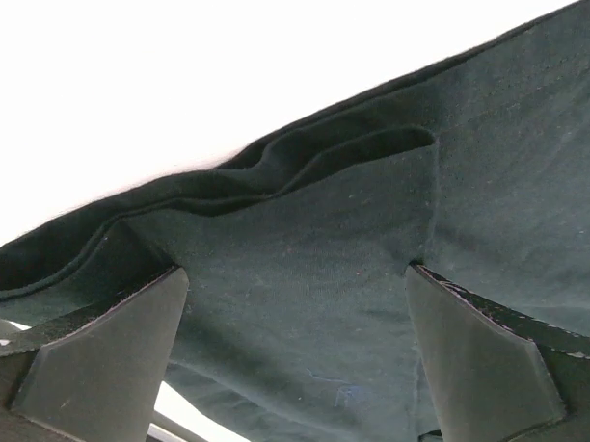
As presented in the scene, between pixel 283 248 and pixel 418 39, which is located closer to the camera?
pixel 418 39

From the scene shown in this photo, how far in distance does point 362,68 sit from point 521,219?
0.327ft

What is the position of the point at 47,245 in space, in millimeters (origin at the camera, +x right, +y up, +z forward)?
(-79, -8, 119)

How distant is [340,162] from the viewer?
0.383 feet

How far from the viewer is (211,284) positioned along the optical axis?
0.140m

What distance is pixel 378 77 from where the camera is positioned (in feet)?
0.336

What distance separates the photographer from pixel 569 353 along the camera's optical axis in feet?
0.205

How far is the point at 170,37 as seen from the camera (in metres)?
0.087

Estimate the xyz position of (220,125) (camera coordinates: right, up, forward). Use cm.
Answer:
(-2.1, 2.6, 10.5)

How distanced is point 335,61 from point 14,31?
0.237ft

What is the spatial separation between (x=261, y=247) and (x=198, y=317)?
0.047 m

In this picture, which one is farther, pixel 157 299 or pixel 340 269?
pixel 340 269

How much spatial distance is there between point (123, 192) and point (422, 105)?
9.2 cm

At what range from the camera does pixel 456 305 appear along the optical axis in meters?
0.101

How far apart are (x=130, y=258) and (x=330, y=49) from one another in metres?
0.089

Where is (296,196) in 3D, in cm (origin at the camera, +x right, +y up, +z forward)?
(0.0, 0.8, 12.2)

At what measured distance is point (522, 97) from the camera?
0.379ft

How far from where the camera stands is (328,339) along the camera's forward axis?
0.596 ft

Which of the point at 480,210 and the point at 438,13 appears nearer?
the point at 438,13

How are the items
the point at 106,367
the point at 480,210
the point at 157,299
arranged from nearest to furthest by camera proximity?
1. the point at 106,367
2. the point at 157,299
3. the point at 480,210

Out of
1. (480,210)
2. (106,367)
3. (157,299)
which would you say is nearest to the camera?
(106,367)

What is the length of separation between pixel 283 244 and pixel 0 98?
0.087 meters

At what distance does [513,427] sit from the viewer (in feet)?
0.245
